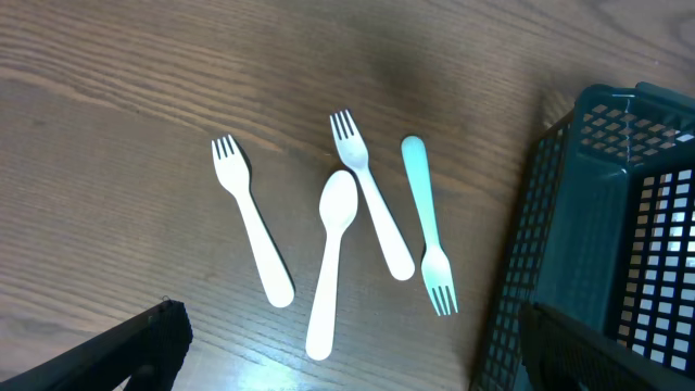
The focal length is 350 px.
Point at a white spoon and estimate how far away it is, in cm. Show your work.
Position in the image: (339, 197)
Edges: (323, 358), (341, 171)
Span in the image = √((341 - 323)² + (358 - 171)²) = 188 px
Physical span ≈ 16.0 cm
Depth = focal length × physical span / span in the image = 350 × 16.0 / 188 = 29.8 cm
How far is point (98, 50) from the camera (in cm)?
32.4
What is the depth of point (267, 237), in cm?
30.7
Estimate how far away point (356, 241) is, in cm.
31.3
